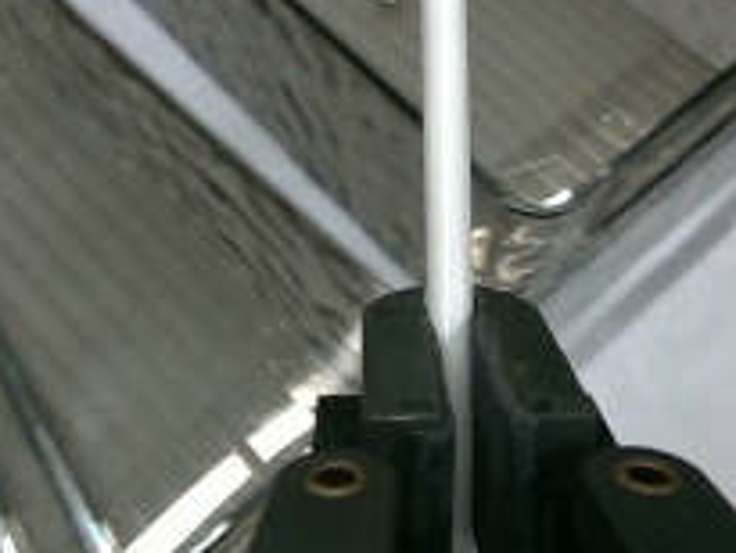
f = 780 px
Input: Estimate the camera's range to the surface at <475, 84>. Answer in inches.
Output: Roughly 11.5 inches from the viewpoint.
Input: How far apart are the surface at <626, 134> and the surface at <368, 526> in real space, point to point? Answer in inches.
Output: Straight line: 9.8 inches.
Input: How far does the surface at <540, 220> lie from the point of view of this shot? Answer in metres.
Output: It's about 0.176 metres away.
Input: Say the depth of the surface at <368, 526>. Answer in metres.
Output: The depth is 0.063 metres.
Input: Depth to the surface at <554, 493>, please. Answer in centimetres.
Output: The camera is 7.6 centimetres from the surface at <554, 493>.
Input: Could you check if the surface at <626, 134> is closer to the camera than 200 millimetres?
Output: Nope.
